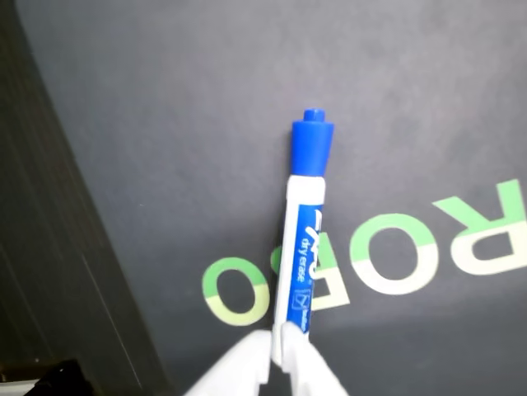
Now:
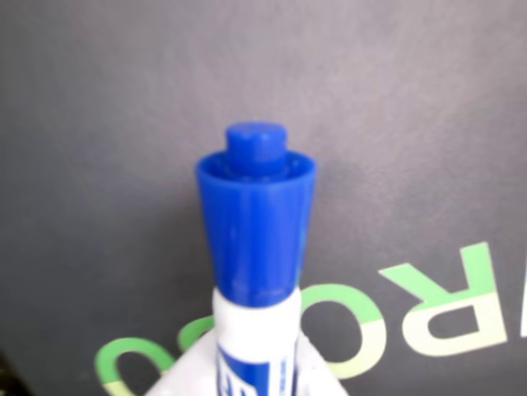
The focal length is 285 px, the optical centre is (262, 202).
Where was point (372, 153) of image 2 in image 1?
[430, 111]
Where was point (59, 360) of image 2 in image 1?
[174, 279]
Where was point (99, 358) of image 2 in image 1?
[204, 276]
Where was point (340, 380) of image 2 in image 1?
[400, 296]
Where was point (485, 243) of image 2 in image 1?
[516, 181]
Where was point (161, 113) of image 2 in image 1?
[279, 85]
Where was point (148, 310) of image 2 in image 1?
[250, 235]
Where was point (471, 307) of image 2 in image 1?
[506, 233]
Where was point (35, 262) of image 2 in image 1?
[171, 197]
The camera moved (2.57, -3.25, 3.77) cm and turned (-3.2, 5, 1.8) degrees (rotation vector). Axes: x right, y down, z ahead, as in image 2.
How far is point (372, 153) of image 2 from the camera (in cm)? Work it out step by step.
Match in image 1: (430, 111)
Lens distortion: small
With the camera's turn undone = (430, 111) rotated by (3.2, -5, -1.8) degrees = (398, 93)
Disparity in y = 93 − 153 = -60 px
Pixels from centre = 93 − 202 = -109 px
Depth = (focal length × move down − pixels from centre × move ahead) ÷ disparity = (285 × (-3.25) − (-109) × 3.77) ÷ (-60) = (-926.25 − (-410.93)) ÷ (-60) = -515.32 ÷ (-60) = 8.6 cm
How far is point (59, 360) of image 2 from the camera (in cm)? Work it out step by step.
Match in image 1: (174, 279)
Lens distortion: small
With the camera's turn undone = (174, 279) rotated by (3.2, -5, -1.8) degrees = (150, 267)
Disparity in y = 267 − 360 = -93 px
Pixels from centre = 267 − 202 = 65 px
Depth = (focal length × move down − pixels from centre × move ahead) ÷ disparity = (285 × (-3.25) − 65 × 3.77) ÷ (-93) = (-926.25 − 245.05) ÷ (-93) = -1171.3 ÷ (-93) = 12.6 cm
